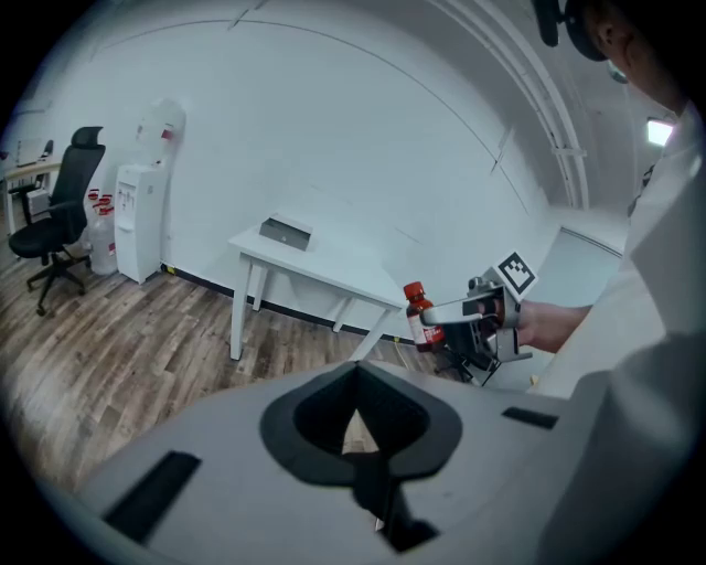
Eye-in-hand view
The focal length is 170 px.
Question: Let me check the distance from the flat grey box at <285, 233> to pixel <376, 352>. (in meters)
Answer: 1.325 m

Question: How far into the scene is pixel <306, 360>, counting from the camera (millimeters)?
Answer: 1082 mm

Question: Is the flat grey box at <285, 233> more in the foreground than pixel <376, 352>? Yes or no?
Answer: yes

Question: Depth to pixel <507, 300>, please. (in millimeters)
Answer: 173 mm

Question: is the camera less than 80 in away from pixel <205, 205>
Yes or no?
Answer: yes

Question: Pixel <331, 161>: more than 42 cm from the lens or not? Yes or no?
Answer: yes

